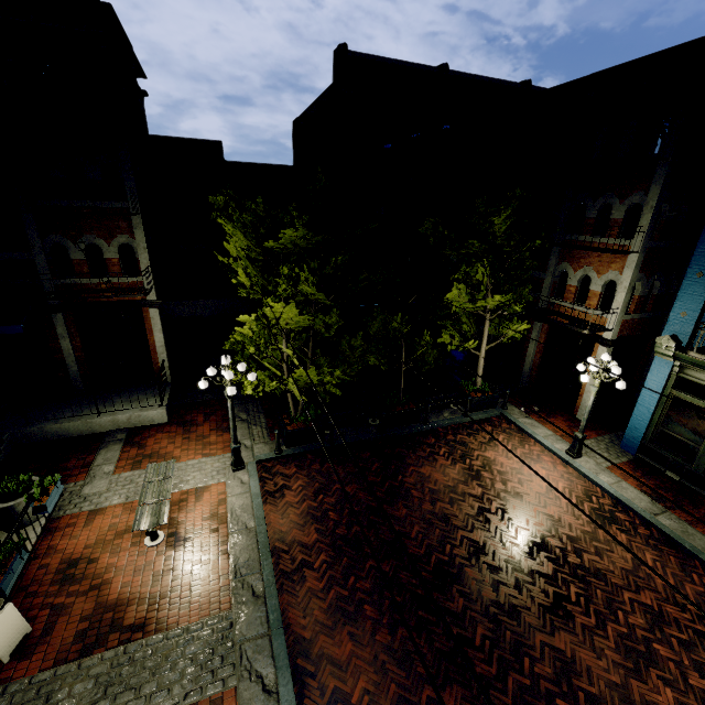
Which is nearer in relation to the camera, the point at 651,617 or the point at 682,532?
the point at 651,617

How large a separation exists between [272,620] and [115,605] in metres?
3.20

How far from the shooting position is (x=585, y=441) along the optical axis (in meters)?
12.6

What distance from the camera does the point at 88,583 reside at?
741cm

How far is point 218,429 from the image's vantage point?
41.3ft

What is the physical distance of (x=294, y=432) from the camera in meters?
11.4

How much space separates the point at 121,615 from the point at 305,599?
3551 mm

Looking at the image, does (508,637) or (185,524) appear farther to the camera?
(185,524)

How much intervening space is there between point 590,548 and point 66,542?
12.6 meters

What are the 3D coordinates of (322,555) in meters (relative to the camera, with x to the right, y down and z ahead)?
(-0.71, 4.78, 8.29)

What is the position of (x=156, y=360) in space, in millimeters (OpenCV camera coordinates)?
(-7887, 333, 14219)

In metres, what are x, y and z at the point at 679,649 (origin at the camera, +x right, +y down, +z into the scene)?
(6.25, 5.68, 6.75)

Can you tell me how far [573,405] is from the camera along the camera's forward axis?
14570 mm

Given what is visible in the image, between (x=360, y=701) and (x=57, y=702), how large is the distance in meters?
4.86

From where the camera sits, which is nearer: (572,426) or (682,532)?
(682,532)

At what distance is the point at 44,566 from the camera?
25.3 feet

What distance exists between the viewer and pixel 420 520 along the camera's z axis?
9.33 meters

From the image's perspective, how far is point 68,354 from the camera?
42.4ft

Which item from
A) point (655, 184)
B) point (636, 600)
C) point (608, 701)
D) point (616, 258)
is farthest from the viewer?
point (616, 258)

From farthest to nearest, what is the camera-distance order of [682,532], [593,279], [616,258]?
[593,279] → [616,258] → [682,532]

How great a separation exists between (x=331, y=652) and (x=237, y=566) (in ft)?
8.70

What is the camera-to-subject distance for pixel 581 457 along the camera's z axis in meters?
11.7

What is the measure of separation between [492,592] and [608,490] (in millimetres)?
5371
